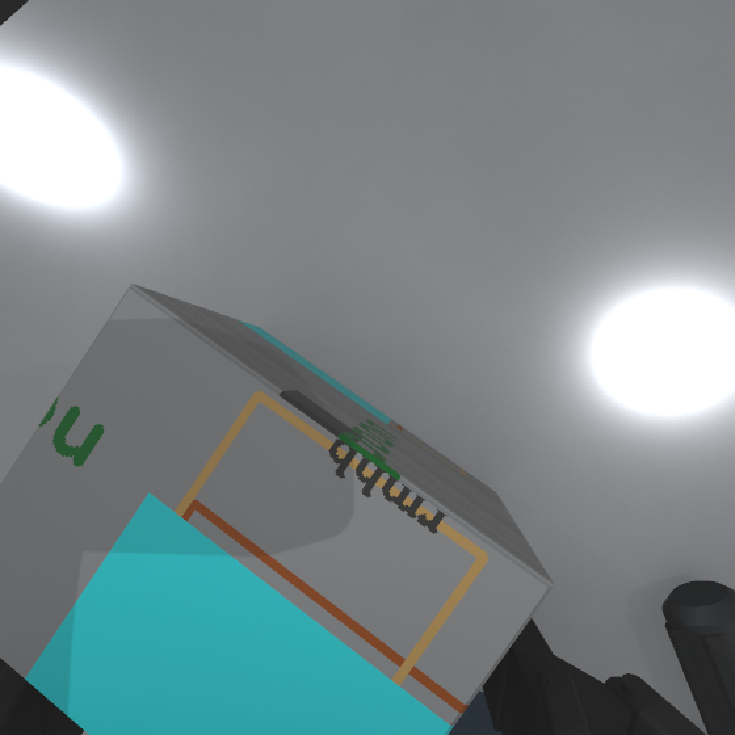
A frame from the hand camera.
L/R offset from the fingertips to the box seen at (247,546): 0.4 centimetres to the left
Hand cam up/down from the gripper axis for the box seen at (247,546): up
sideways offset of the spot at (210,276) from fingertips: 3.2 centimetres to the left
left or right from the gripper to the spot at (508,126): right
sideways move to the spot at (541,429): 6.3 centimetres to the right
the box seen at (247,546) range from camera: 7.9 centimetres
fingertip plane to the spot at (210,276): 3.4 centimetres
